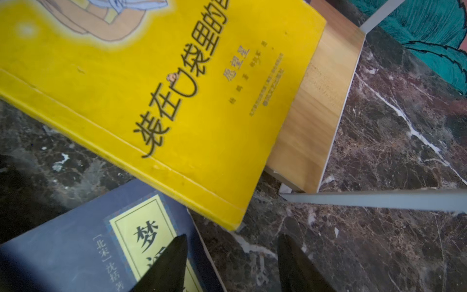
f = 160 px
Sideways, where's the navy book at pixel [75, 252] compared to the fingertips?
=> 8.7 cm to the left
